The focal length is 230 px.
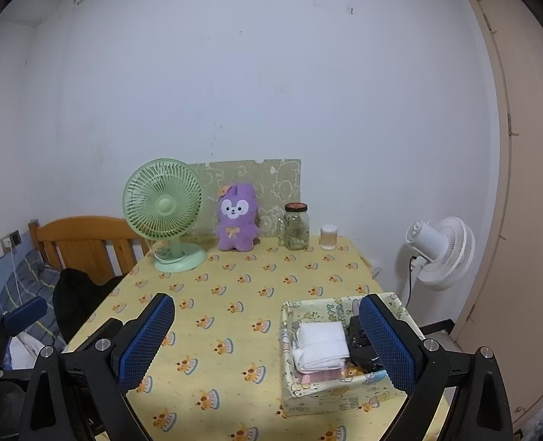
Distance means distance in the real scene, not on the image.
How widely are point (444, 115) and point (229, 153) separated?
0.894 meters

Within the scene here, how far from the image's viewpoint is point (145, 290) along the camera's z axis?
0.516 meters

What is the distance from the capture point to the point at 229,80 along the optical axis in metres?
0.666

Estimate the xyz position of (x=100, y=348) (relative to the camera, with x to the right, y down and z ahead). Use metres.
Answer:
(-0.063, 0.046, 0.057)

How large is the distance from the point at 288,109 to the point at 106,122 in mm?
717

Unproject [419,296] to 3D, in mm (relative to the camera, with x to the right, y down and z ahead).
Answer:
(770, 381, 960)

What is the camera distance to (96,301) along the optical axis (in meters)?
0.733

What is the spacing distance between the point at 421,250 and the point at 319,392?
2.265 ft

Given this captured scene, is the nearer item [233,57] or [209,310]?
[209,310]

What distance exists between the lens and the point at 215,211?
81.5cm

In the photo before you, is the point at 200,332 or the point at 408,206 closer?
the point at 200,332

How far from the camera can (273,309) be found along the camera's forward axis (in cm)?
46.4

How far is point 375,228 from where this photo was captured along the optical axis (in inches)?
32.93

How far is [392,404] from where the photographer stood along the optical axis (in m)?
0.218

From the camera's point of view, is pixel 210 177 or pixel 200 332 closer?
pixel 200 332

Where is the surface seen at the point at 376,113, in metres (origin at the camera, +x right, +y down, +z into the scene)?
(0.379, -0.388, 0.701)

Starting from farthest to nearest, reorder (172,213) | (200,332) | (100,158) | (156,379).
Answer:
(100,158)
(172,213)
(200,332)
(156,379)

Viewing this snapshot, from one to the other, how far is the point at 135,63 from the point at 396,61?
0.998m

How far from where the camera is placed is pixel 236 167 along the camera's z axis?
76.8 cm

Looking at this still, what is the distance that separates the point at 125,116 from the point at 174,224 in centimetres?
53.5

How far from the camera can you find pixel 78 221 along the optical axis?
2.557 feet

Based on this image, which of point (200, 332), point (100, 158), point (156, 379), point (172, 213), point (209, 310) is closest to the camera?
point (156, 379)

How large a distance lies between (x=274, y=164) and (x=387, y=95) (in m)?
0.506
